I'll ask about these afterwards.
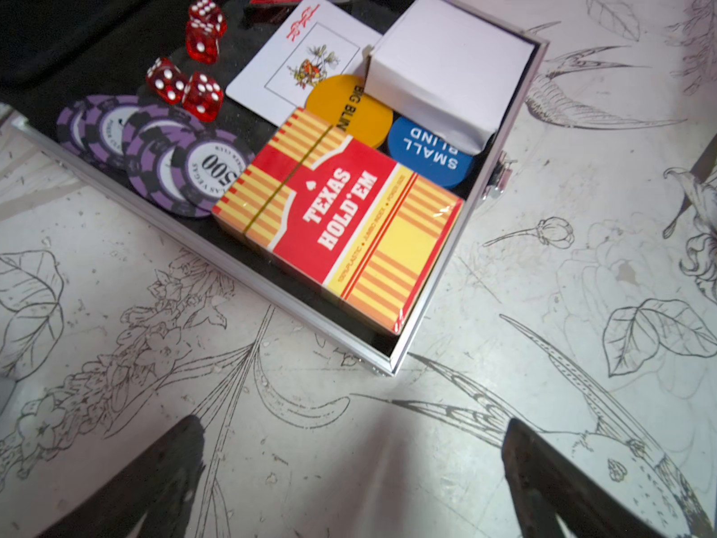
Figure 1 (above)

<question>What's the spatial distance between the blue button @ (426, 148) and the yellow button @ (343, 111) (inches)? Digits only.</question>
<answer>1.9</answer>
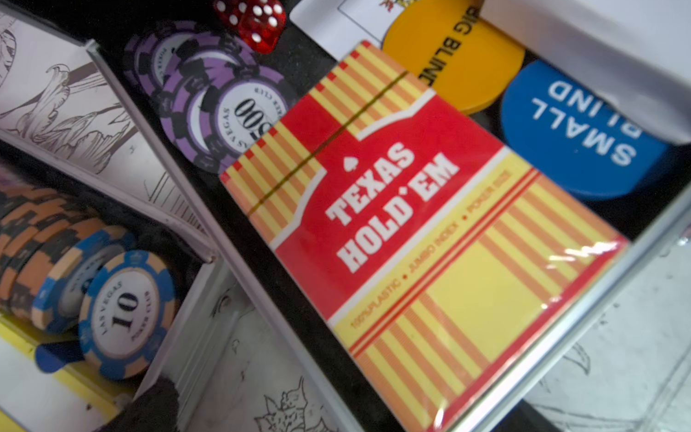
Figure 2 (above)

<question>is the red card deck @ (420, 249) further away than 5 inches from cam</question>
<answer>No.</answer>
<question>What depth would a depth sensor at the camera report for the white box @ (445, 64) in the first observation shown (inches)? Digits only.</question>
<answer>6.0</answer>
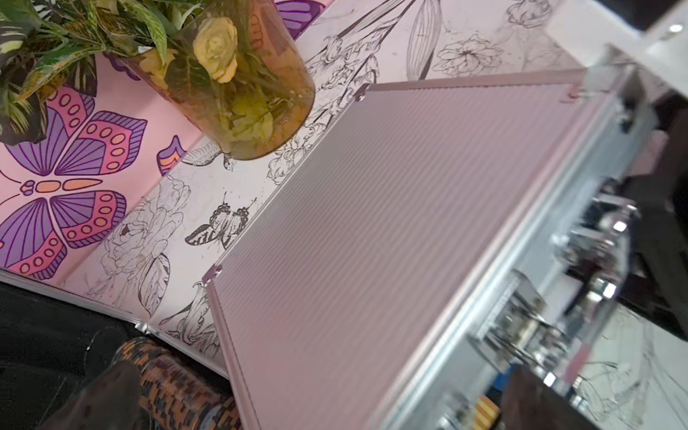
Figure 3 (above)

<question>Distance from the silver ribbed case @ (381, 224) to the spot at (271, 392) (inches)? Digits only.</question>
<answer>3.6</answer>
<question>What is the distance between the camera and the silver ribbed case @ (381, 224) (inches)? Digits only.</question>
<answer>7.6</answer>
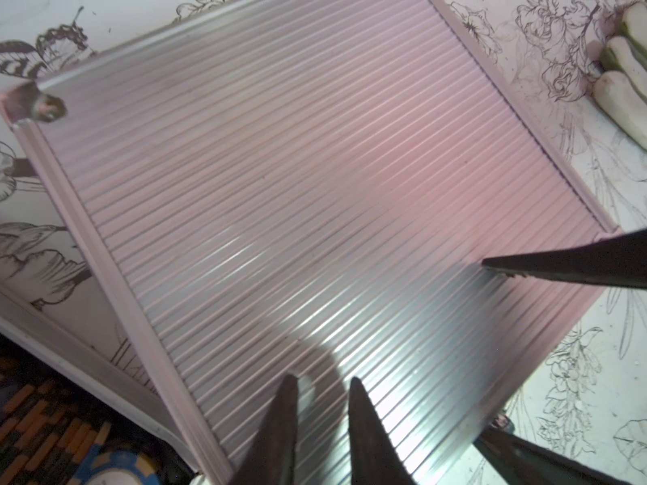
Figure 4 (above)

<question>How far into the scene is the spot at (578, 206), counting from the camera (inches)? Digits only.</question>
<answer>5.3</answer>
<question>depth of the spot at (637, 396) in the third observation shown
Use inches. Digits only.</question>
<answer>8.5</answer>
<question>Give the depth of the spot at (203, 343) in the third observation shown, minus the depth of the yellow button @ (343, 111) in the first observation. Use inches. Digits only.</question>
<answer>7.0</answer>
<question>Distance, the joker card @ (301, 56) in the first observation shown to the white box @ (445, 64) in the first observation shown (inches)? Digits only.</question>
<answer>3.3</answer>
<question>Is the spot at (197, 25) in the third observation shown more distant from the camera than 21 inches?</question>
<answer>No.</answer>
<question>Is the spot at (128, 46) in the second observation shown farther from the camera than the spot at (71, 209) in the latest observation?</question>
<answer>Yes.</answer>
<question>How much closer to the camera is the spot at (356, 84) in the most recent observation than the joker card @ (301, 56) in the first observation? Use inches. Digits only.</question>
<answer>1.7</answer>
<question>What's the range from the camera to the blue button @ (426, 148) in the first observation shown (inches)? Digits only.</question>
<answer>6.2</answer>
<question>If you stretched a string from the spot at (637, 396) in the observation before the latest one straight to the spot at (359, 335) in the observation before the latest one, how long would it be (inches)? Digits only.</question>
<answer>6.5</answer>
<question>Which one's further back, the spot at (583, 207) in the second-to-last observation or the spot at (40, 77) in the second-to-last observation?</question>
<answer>spot at (40, 77) in the second-to-last observation</answer>
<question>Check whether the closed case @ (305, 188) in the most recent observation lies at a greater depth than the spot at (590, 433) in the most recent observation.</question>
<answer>No.</answer>
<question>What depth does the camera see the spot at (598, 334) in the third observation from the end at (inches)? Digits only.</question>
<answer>3.8</answer>
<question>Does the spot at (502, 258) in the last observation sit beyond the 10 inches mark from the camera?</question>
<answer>No.</answer>
